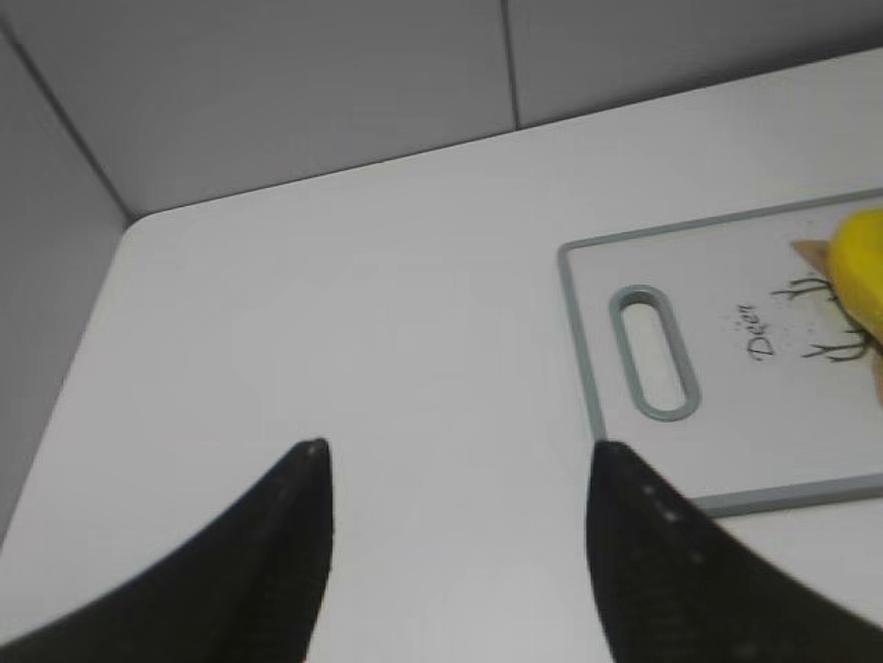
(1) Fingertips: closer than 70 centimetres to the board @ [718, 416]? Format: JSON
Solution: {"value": true}
